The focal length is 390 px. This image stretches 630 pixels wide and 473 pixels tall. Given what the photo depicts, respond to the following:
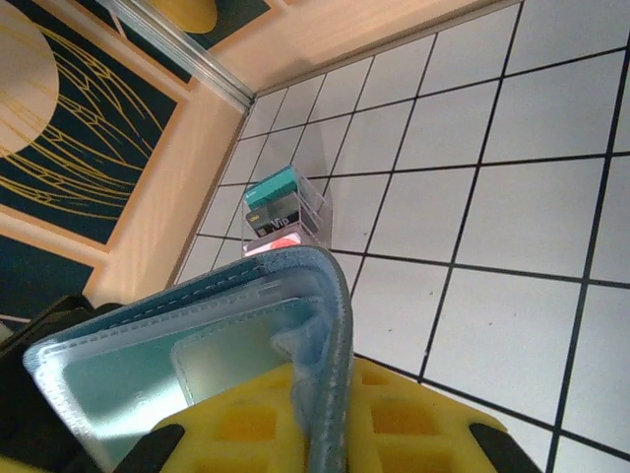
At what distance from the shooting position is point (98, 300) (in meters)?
0.692

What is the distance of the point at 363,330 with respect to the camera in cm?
37.4

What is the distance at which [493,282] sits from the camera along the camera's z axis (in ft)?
1.010

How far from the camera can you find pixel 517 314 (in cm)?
28.6

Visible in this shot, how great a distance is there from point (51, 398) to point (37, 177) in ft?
2.033

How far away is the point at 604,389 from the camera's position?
235 mm

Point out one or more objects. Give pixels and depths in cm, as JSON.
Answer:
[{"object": "pale teal credit card", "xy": [231, 359], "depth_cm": 12.7}, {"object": "table", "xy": [513, 198], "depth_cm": 32.5}]

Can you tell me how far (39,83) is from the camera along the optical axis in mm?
616

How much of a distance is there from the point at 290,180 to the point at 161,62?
1.565ft

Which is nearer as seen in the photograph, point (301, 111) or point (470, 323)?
point (470, 323)

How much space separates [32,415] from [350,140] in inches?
17.64

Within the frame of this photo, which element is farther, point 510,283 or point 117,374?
point 510,283

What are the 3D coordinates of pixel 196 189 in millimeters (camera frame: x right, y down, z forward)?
(-243, -105, 799)

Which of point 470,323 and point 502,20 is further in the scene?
point 502,20

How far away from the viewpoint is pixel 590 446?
0.229m

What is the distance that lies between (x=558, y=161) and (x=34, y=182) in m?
0.718

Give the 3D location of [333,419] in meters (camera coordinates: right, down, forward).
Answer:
(0.003, 0.029, 0.064)

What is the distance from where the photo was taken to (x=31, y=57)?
1.990 feet
